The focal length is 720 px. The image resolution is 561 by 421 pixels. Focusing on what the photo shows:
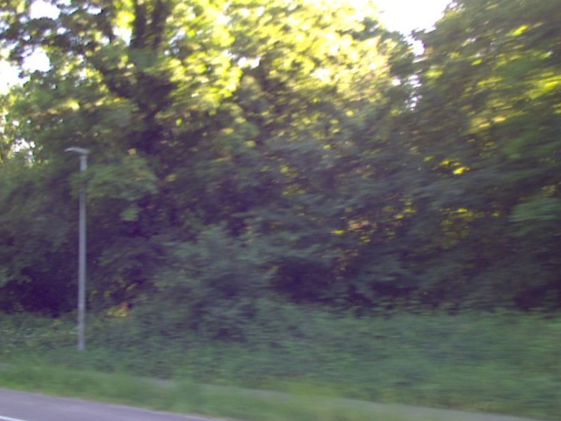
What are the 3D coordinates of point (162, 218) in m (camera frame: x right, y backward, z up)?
(-3.64, -21.83, -0.24)

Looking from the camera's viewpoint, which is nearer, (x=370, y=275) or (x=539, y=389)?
(x=539, y=389)

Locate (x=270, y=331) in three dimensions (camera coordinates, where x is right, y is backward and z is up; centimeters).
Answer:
(-22, -1506, -248)

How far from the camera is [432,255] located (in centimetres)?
1907

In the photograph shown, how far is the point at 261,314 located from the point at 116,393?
16.6 ft

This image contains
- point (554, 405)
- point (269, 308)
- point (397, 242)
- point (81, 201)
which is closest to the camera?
point (554, 405)

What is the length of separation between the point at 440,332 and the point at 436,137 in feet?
25.2

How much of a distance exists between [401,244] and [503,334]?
5436 millimetres

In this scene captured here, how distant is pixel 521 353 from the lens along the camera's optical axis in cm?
1240

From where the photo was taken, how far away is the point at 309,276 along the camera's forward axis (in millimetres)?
19728

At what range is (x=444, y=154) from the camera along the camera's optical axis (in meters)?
18.7

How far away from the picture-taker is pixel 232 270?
624 inches

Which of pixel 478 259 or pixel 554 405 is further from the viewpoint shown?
pixel 478 259

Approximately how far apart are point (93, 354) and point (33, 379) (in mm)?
4910

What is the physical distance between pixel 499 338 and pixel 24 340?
508 inches

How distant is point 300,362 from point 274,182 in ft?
28.6

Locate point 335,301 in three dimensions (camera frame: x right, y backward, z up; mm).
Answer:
(1453, -19527, -2375)

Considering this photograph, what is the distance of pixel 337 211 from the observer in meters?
18.2

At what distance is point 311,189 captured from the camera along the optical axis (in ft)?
72.4

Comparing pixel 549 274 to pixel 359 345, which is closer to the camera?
pixel 359 345

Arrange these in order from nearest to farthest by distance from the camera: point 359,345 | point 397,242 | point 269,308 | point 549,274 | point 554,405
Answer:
point 554,405
point 359,345
point 269,308
point 549,274
point 397,242

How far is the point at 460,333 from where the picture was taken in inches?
553

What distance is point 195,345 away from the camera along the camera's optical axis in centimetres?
1567
